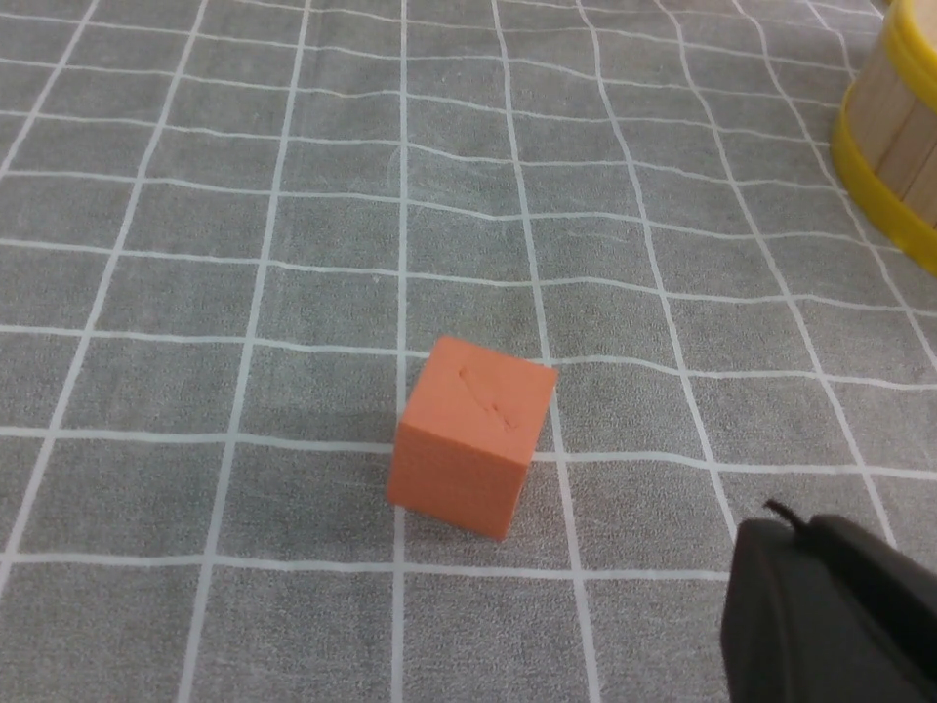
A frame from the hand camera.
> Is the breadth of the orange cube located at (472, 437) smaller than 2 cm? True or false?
False.
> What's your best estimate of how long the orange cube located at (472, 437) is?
4.9 cm.
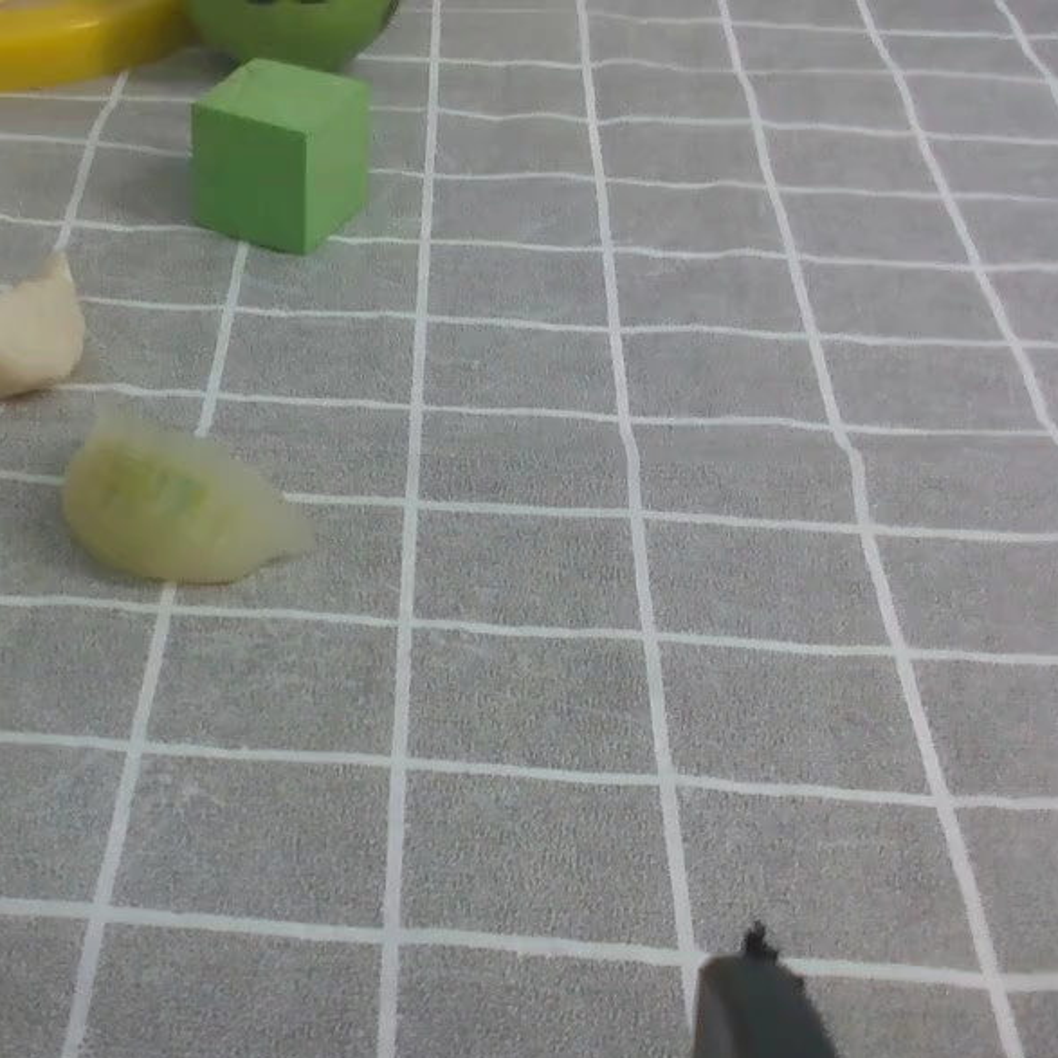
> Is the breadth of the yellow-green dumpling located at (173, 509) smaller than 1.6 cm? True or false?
False.
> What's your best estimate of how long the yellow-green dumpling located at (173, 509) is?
5.4 cm.
